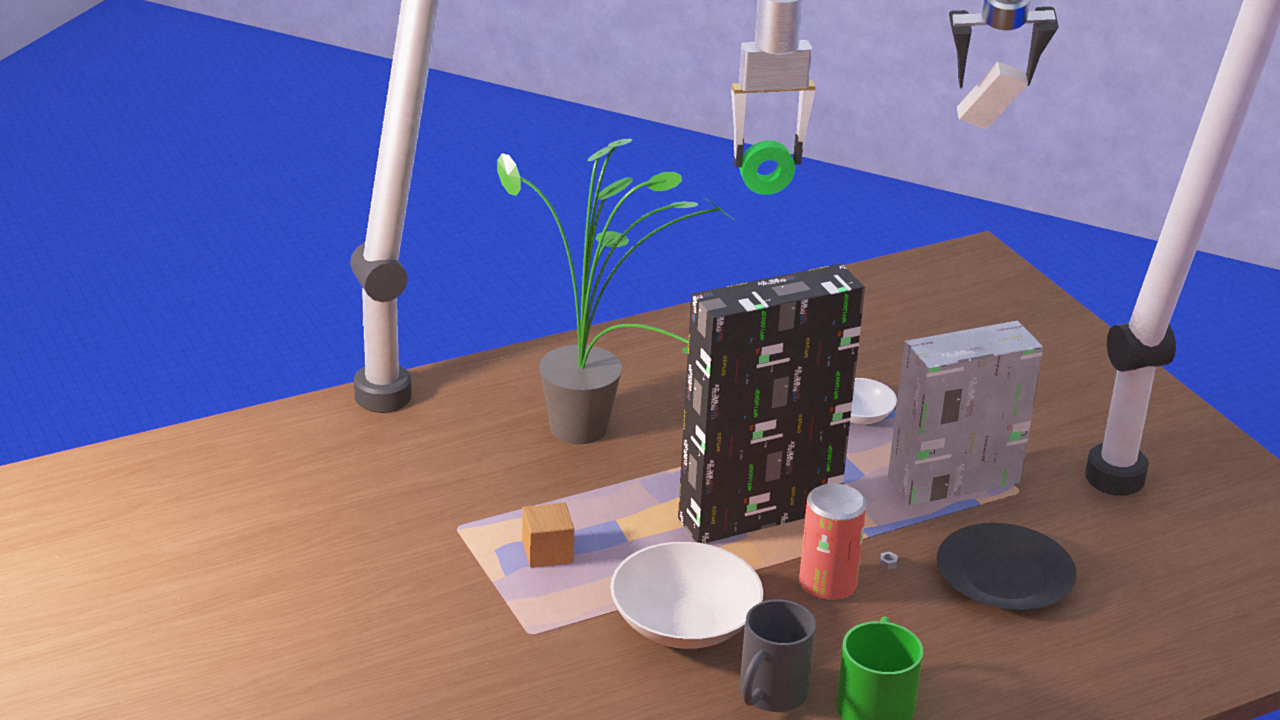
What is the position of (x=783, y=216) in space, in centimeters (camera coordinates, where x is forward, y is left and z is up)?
(499.7, -33.7, 33.7)

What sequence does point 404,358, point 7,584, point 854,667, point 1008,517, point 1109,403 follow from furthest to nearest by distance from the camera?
point 404,358, point 1109,403, point 1008,517, point 7,584, point 854,667

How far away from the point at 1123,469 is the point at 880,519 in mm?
310

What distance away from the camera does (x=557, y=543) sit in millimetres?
2428

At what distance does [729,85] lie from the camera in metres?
5.245

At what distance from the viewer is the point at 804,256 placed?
4.843m

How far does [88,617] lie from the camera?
7.675 ft

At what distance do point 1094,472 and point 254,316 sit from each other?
2.389 meters

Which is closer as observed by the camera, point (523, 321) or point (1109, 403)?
point (1109, 403)

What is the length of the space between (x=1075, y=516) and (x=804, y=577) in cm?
37.5

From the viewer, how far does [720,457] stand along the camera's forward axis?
2.428 metres

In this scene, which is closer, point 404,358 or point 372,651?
point 372,651

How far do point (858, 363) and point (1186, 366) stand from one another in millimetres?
1894

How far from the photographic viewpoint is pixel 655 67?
17.417 feet

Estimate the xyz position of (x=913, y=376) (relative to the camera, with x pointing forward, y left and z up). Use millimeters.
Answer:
(2499, -321, -19)

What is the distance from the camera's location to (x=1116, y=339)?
2516 millimetres

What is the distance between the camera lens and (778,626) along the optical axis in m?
2.282
